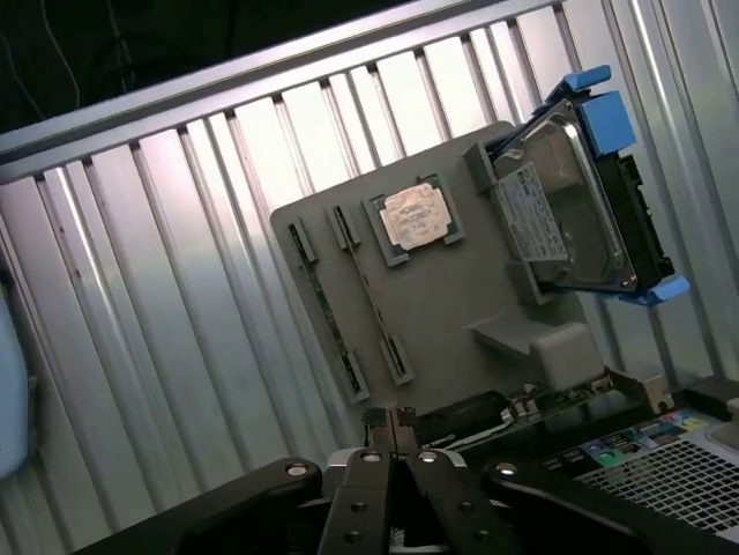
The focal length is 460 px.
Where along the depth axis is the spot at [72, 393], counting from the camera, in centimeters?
36.3 cm
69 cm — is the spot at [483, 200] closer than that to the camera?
Yes
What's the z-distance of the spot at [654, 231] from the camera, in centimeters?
21.7 cm
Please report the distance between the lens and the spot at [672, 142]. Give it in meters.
0.372 m
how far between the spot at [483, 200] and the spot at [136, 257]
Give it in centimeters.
28.0 cm
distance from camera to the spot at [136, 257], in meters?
0.362 m
